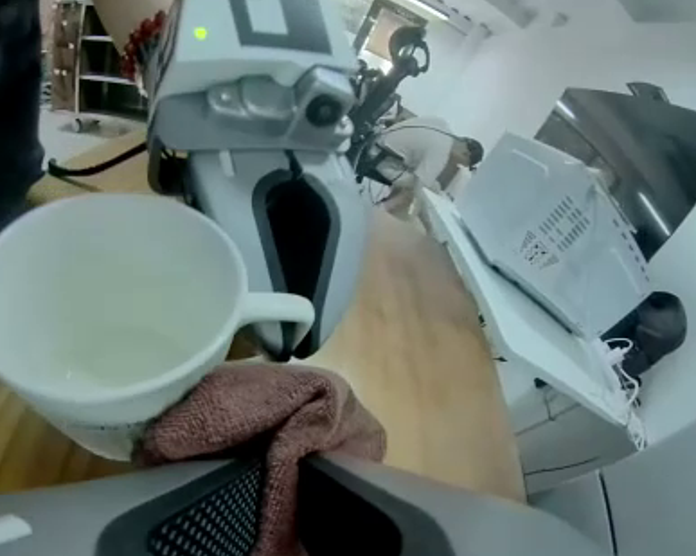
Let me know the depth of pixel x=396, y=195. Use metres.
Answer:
2.140
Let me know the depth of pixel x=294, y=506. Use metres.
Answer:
0.081
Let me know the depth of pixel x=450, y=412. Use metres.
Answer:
0.244
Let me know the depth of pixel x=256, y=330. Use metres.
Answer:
0.111
